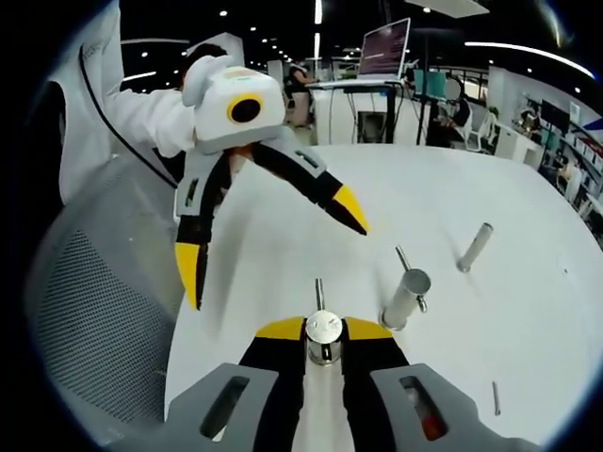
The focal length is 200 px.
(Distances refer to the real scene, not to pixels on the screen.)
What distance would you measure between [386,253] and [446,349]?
0.12 m

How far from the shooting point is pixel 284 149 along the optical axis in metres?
0.17

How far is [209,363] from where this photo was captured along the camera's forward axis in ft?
0.41

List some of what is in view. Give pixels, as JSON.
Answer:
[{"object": "loose cotter pin", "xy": [496, 397]}]

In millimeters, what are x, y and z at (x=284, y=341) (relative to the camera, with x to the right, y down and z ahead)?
(-14, 51, 80)

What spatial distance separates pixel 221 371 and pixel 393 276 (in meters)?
0.17

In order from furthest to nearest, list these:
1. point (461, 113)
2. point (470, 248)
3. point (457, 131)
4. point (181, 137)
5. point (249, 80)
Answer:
1. point (457, 131)
2. point (461, 113)
3. point (181, 137)
4. point (470, 248)
5. point (249, 80)

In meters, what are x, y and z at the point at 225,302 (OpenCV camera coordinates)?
(-0.088, 0.072, 0.174)

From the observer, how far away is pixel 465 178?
334 mm

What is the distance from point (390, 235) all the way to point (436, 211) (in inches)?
4.00

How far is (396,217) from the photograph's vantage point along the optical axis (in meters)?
0.25

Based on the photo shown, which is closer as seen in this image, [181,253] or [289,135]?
[181,253]

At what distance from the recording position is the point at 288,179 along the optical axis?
0.621ft

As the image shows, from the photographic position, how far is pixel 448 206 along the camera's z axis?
263 mm

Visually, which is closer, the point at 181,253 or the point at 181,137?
the point at 181,253

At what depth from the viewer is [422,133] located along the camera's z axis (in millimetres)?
1673

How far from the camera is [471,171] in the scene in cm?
36.2

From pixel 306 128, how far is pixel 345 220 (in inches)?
138.66
